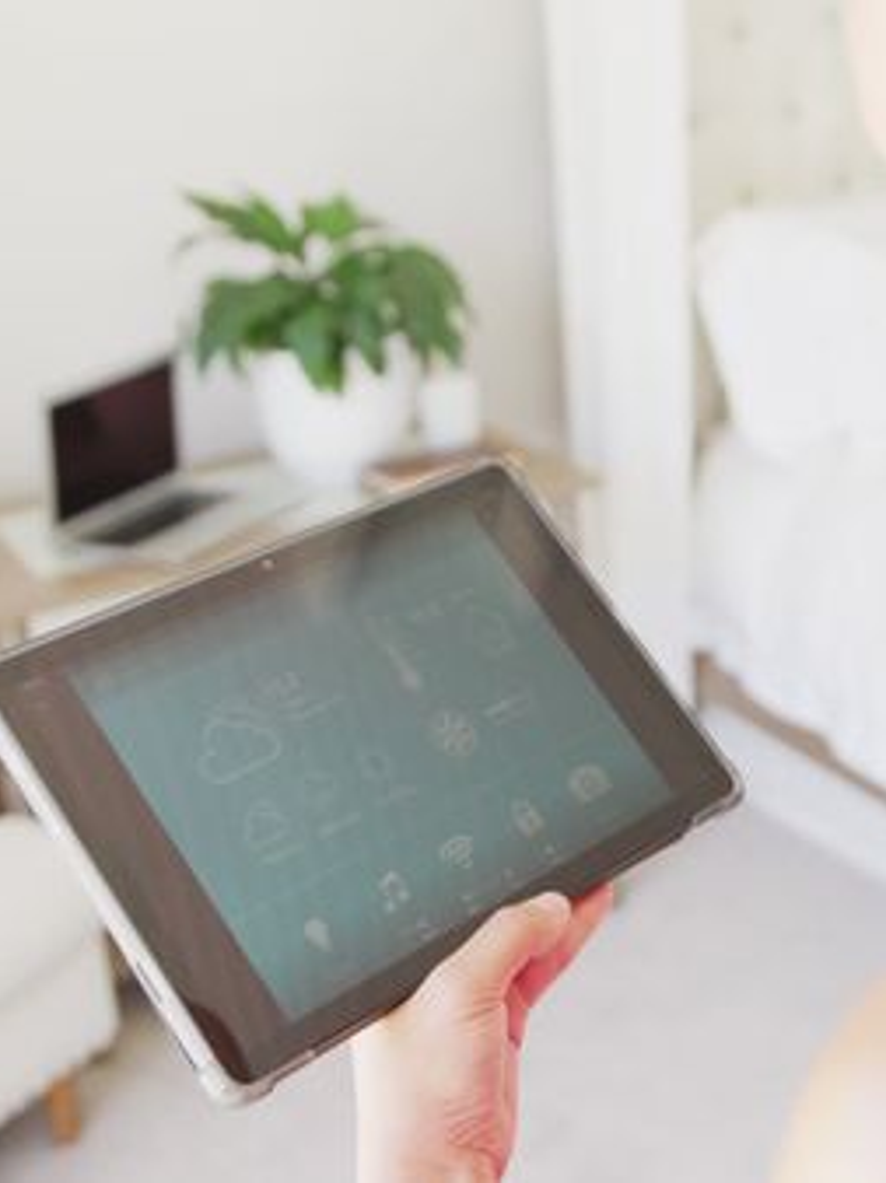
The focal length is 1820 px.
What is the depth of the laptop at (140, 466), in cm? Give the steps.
Edges: (50, 485), (294, 486)
Real size ≈ 30.6 cm
Apparent size = √((294 − 50)² + (486 − 485)²) = 244 px
Distance = focal length × real size ÷ apparent size = 1820 × 30.6 ÷ 244 = 228.2 cm
